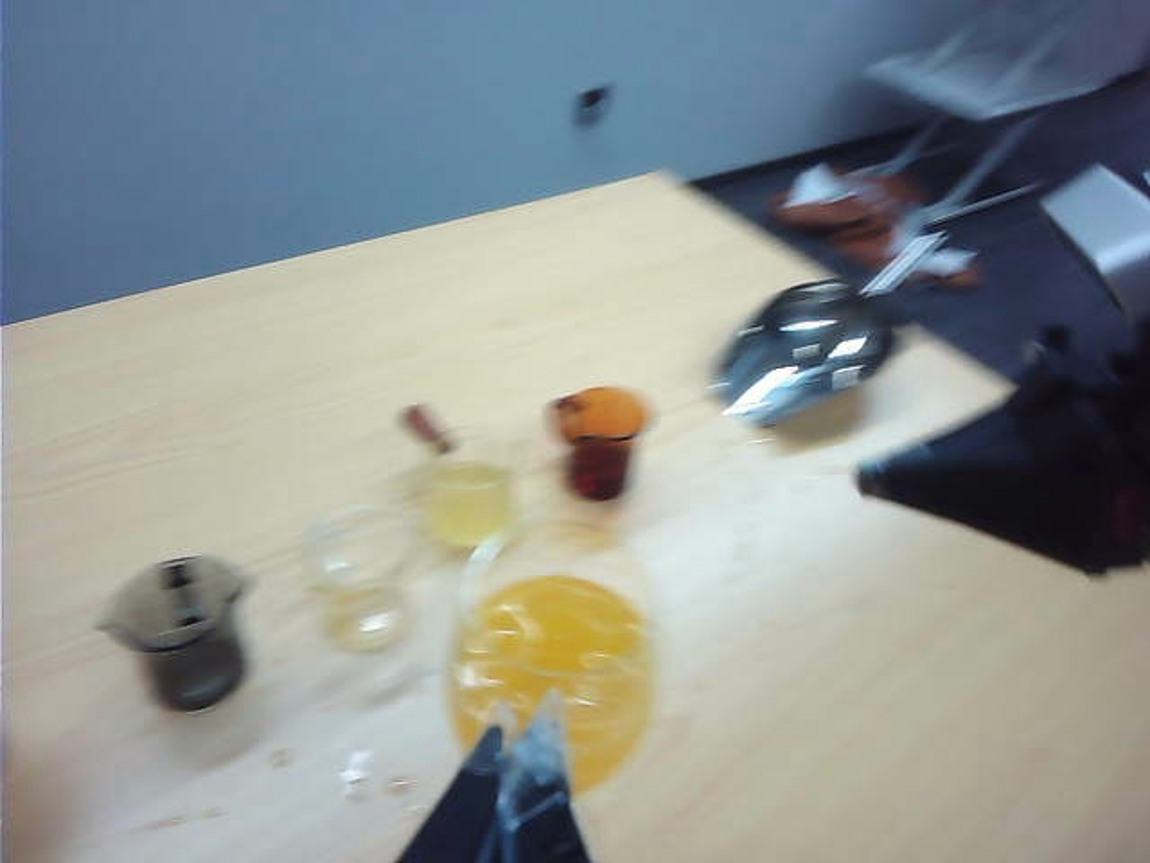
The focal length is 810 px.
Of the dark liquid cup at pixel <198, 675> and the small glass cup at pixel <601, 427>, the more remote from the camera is the small glass cup.
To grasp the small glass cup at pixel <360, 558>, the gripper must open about 2.1 inches.
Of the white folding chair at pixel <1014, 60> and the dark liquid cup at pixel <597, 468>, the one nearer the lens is the dark liquid cup.
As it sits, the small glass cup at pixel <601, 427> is 2.5 inches tall.
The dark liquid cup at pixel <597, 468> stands 2.1 inches high.
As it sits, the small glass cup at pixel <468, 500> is 1.7 inches tall.
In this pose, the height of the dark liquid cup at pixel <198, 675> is 2.2 inches.
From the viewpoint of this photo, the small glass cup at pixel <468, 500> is 20.5 inches away.
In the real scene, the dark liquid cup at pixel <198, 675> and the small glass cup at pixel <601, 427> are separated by 11.1 inches, point to point.
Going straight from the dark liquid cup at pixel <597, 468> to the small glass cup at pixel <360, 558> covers 6.5 inches.
